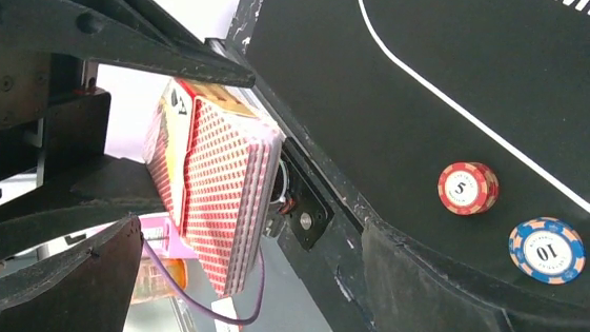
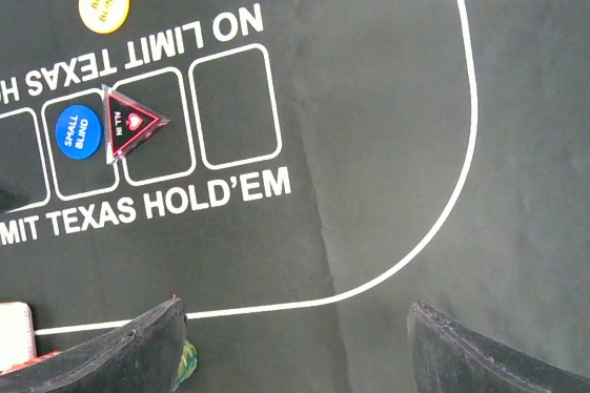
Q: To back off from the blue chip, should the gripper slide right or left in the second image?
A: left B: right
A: B: right
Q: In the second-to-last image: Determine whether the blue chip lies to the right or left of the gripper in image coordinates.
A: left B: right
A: B: right
